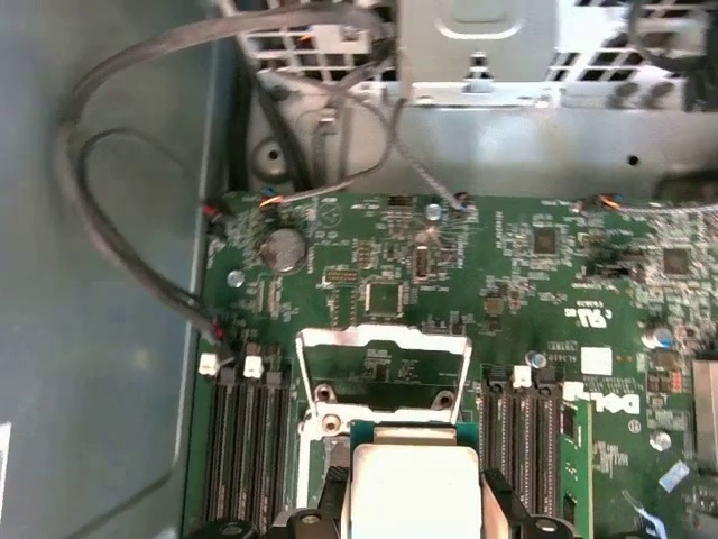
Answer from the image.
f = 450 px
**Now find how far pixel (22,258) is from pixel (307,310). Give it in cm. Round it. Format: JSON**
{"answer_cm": 12}

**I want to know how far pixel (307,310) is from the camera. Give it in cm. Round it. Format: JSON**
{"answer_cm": 21}

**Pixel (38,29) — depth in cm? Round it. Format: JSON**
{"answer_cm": 12}

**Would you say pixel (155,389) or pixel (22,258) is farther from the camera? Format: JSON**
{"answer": "pixel (155,389)"}

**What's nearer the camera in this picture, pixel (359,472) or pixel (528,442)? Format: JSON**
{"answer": "pixel (359,472)"}

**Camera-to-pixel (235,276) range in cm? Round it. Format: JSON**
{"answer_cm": 22}

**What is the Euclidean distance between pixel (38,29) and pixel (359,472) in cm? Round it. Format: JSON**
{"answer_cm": 16}

